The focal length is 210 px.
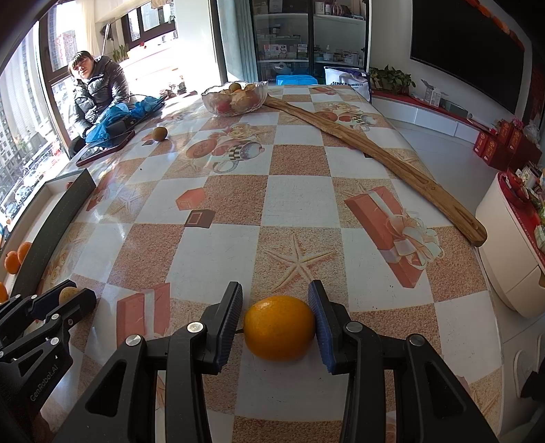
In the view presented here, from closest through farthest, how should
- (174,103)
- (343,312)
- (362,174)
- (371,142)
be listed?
(343,312) < (362,174) < (371,142) < (174,103)

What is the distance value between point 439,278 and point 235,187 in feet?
0.626

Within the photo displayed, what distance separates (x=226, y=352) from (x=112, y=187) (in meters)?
0.271

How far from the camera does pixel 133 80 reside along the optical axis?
1045 millimetres

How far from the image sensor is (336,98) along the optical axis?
381mm

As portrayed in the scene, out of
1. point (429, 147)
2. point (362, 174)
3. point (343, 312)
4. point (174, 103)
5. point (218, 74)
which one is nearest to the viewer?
point (343, 312)

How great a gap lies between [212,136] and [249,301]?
0.248 m

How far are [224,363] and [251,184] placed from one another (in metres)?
0.160

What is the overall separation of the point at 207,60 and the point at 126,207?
58.52 inches

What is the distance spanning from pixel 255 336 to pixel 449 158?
1.944 metres

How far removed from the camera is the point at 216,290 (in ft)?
0.424

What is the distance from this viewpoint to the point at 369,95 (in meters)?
1.296

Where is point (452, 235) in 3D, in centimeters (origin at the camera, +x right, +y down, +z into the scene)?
(15.8, 1.0, 13.7)

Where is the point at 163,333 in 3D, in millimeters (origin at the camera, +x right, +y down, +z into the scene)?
(-70, 70, 108)

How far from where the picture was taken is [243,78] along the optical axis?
1270 mm

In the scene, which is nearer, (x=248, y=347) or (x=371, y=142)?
(x=248, y=347)

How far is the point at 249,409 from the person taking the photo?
0.079 meters

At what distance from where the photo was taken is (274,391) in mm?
86

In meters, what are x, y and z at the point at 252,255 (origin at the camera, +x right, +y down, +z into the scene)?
(-0.014, 0.024, 0.146)

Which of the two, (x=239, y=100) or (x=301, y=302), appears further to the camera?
(x=239, y=100)

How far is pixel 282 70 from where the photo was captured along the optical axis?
4.826ft

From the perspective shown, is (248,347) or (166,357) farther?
(248,347)

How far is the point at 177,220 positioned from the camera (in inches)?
6.85
